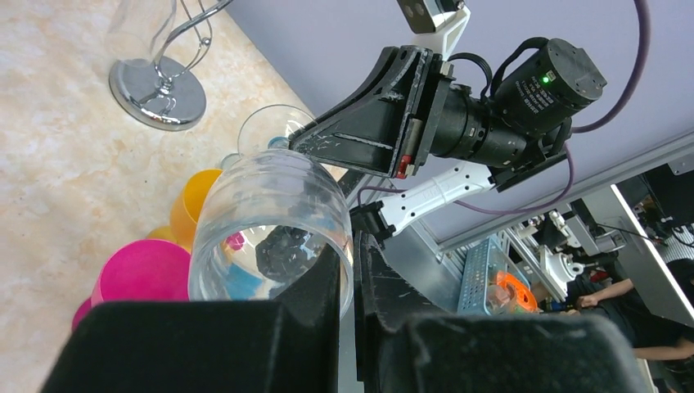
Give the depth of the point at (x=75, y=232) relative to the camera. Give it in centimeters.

43.1

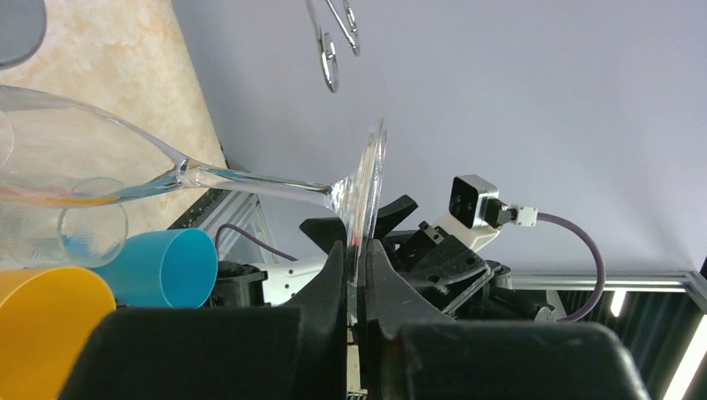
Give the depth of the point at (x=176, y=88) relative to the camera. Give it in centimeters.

58.1

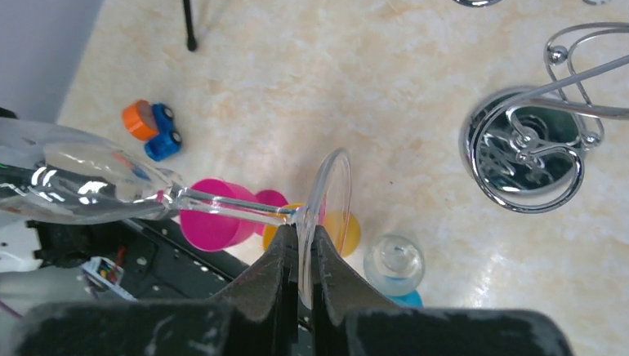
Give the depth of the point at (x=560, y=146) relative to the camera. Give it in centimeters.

43.2

